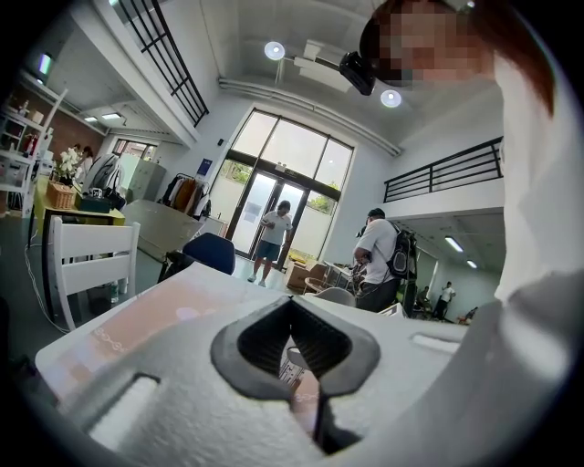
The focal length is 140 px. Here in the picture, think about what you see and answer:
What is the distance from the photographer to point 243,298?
49.1 centimetres

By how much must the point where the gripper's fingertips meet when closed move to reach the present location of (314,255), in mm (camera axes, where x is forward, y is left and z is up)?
(3802, -649, -684)

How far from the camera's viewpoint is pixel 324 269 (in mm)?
2942

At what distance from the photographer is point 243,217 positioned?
3.63 metres

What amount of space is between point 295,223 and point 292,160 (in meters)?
1.83

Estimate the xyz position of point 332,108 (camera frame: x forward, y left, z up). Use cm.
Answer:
(321.5, -122.2, 366.3)

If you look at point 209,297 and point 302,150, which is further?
point 302,150

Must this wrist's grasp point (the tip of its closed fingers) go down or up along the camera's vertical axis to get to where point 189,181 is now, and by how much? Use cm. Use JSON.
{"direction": "up", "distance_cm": 120.8}

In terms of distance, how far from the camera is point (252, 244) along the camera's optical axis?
3.67 meters

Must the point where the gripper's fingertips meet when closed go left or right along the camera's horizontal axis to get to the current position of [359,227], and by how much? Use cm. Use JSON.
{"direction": "right", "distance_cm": 197.9}

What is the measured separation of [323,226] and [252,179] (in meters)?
2.43

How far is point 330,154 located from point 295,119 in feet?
5.30

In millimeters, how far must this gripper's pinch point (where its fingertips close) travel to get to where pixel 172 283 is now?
505

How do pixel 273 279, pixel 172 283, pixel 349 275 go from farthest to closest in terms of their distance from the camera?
pixel 273 279 > pixel 349 275 > pixel 172 283

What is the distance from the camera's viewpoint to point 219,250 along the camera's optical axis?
1.02m

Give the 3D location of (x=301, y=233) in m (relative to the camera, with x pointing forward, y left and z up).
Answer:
(3.860, -0.280, -0.098)

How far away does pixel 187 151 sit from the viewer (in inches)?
118.90

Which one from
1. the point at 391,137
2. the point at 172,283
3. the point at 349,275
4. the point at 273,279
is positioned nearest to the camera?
the point at 172,283

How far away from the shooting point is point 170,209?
2.25 metres

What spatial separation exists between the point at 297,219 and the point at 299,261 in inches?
44.97

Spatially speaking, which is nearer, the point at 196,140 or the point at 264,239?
the point at 264,239

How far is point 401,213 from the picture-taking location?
281.7cm

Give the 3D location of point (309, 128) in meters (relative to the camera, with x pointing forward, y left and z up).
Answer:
(3.802, -0.581, 3.289)

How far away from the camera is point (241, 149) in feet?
11.77

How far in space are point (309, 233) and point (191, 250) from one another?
10.610 feet

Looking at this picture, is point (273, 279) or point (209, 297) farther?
point (273, 279)

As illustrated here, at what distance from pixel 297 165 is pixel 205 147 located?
2652mm
